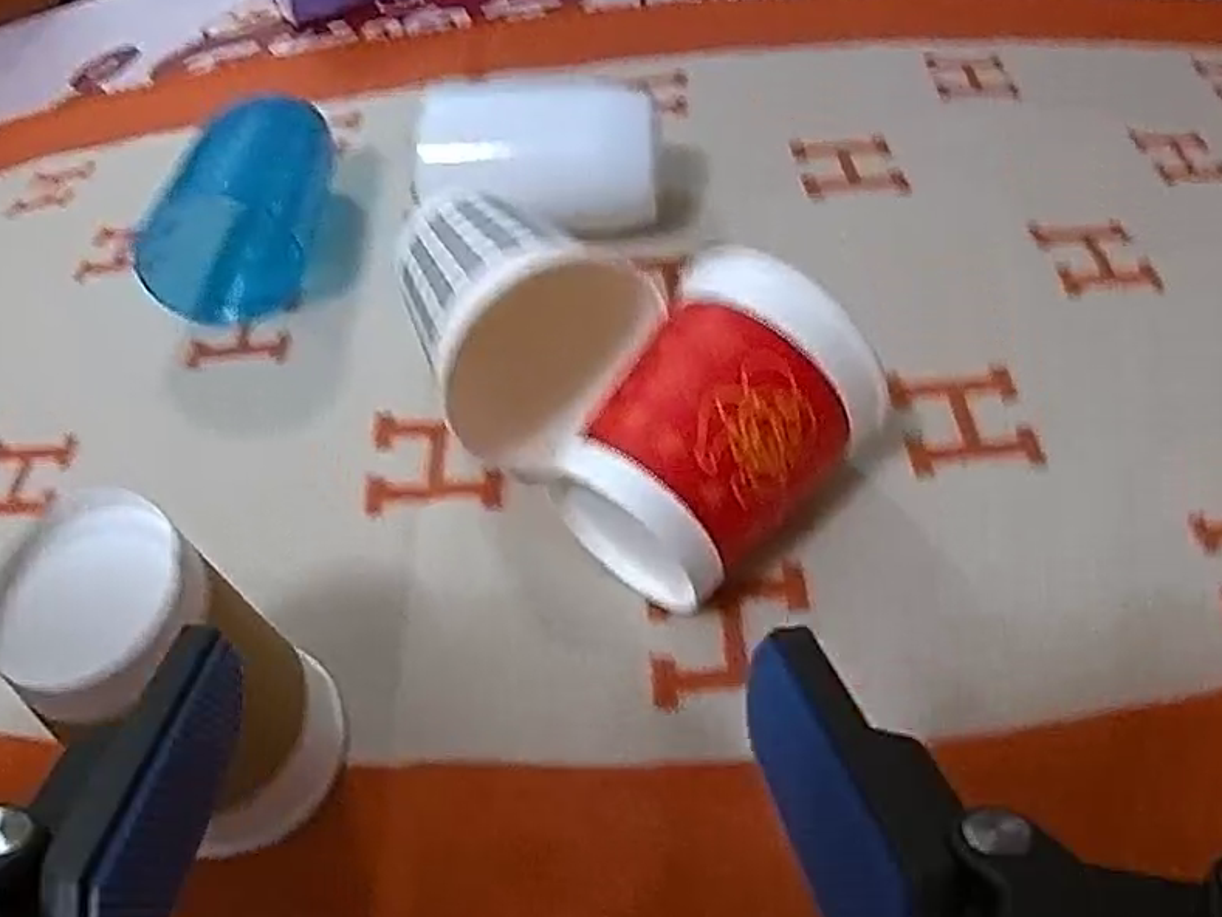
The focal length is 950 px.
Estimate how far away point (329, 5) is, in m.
0.603
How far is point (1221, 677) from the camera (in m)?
0.195
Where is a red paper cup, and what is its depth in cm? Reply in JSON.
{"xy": [753, 392], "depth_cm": 22.8}
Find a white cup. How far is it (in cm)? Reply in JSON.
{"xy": [555, 147], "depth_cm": 34.4}
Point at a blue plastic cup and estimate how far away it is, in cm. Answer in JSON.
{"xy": [228, 231], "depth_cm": 35.5}
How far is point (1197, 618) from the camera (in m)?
0.209
